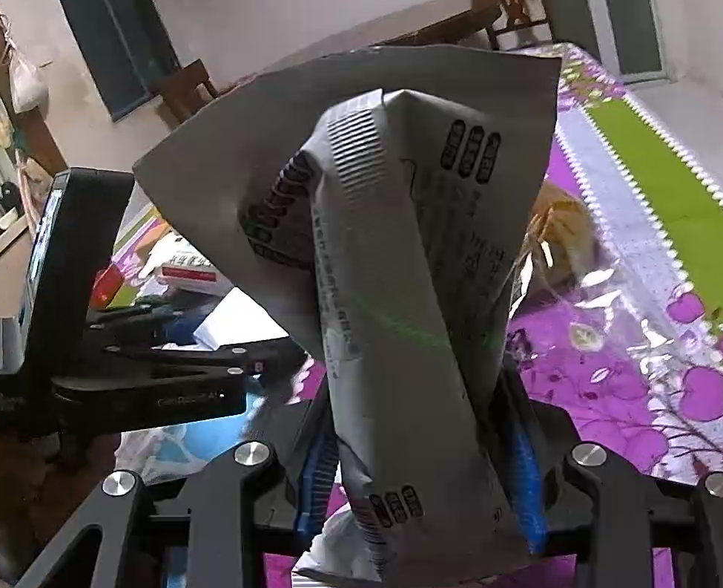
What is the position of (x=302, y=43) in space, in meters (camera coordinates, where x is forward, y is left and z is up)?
(2.291, 0.373, 1.396)

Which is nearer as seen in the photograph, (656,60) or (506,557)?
(506,557)

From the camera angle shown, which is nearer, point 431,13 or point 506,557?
point 506,557

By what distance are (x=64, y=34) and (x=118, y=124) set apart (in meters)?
0.514

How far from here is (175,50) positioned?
7.768 feet

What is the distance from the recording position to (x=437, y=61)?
3.13 inches

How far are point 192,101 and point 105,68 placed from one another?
1.667 ft

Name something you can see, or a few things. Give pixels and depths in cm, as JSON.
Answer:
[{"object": "crumpled grey wrapper", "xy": [400, 265], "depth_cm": 7.7}]

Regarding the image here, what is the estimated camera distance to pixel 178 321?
0.876 feet

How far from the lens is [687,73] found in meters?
1.908

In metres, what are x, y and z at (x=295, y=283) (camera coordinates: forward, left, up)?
(0.093, 0.014, 0.002)

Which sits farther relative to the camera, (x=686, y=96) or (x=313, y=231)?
(x=686, y=96)

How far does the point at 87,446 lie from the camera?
0.167m

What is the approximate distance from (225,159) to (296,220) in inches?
0.76

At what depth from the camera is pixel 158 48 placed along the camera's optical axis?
220.2 cm

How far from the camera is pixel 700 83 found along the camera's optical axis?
1830 mm

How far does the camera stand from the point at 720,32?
1402mm

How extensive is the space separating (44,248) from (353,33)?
1.978 m
